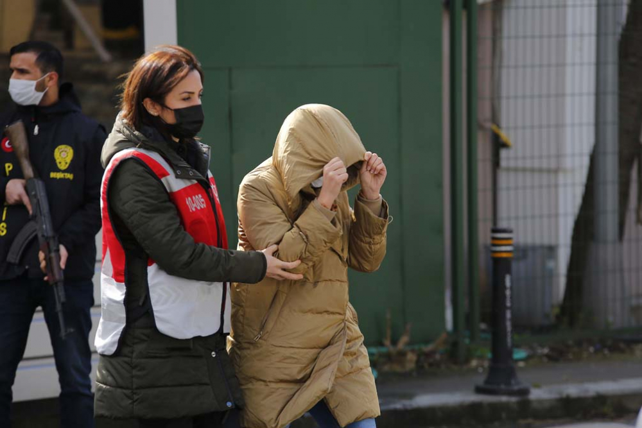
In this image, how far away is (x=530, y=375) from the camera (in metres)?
13.4

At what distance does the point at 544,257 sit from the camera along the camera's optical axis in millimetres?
15086

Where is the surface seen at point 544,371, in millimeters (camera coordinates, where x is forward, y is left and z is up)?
(13656, -1576, -1111)

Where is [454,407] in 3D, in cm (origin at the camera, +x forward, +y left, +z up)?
(1184, -82, -118)

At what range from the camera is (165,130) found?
6.30m

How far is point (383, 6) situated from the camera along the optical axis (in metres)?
13.3

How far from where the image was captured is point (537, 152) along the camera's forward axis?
14922 mm

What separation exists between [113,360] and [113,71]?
9591 millimetres

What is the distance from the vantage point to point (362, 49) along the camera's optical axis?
13305mm

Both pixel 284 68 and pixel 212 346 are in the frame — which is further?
pixel 284 68

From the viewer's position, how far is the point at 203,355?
243 inches

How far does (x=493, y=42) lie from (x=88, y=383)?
6.26m

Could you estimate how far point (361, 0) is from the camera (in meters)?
13.2

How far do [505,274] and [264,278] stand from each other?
611 centimetres

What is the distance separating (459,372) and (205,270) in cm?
776

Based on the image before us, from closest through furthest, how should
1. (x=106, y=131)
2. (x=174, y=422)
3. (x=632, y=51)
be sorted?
(x=174, y=422)
(x=106, y=131)
(x=632, y=51)

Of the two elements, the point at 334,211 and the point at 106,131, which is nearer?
the point at 334,211

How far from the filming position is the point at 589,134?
1500 centimetres

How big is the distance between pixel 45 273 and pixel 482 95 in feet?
23.5

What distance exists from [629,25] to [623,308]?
2.21 metres

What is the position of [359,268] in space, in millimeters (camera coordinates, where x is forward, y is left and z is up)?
(7211, -142, -204)

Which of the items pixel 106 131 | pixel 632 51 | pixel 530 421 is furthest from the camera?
pixel 632 51

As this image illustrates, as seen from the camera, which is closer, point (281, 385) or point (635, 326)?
point (281, 385)
